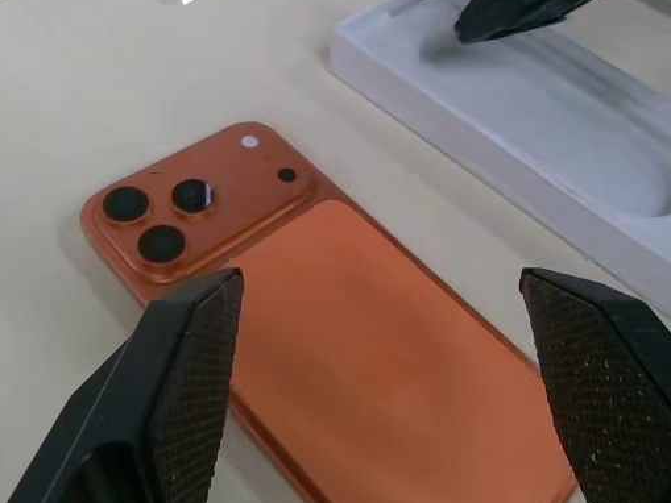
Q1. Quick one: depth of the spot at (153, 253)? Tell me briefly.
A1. The spot at (153, 253) lies at roughly 15.5 centimeters from the camera.

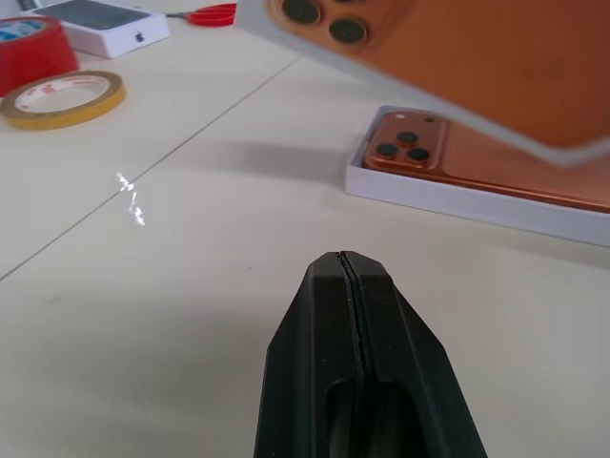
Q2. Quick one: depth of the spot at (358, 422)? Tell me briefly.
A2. The spot at (358, 422) lies at roughly 6.0 centimeters from the camera.

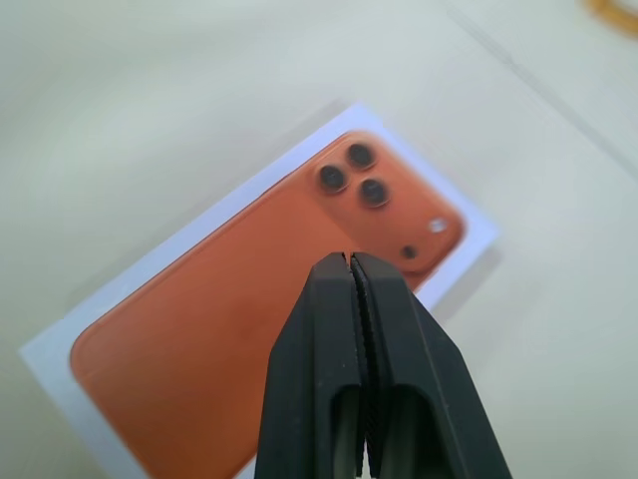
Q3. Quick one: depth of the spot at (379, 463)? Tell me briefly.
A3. The spot at (379, 463) lies at roughly 6.5 centimeters from the camera.

